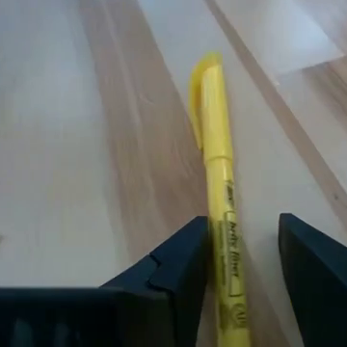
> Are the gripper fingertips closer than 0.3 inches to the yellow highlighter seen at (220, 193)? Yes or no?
no
